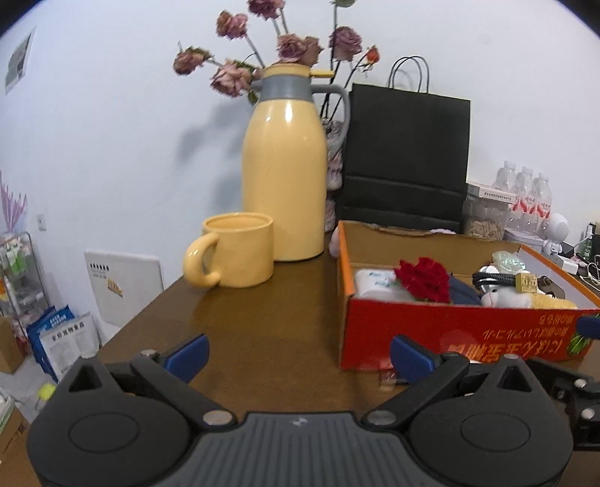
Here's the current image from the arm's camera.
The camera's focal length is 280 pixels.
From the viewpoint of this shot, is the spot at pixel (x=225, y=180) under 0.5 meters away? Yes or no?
no
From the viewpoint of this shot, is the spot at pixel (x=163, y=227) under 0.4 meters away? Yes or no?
no
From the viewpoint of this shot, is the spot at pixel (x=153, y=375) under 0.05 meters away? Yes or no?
no
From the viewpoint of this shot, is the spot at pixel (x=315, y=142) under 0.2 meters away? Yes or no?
no
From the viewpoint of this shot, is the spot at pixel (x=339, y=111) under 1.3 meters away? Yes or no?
yes
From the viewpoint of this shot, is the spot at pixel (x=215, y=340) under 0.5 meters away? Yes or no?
yes
